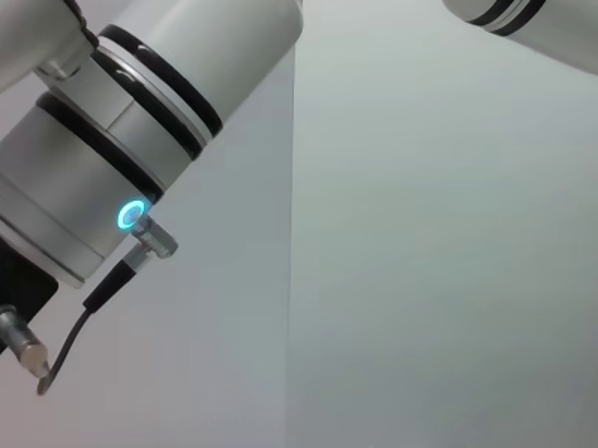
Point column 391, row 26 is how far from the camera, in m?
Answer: Approximately 2.564 m.
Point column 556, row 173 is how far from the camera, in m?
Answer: Approximately 2.603 m.
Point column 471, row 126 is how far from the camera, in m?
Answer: Approximately 2.594 m.
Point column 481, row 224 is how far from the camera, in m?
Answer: Approximately 2.629 m.
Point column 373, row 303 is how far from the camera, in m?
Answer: Approximately 2.685 m.
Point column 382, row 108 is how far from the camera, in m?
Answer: Approximately 2.598 m.
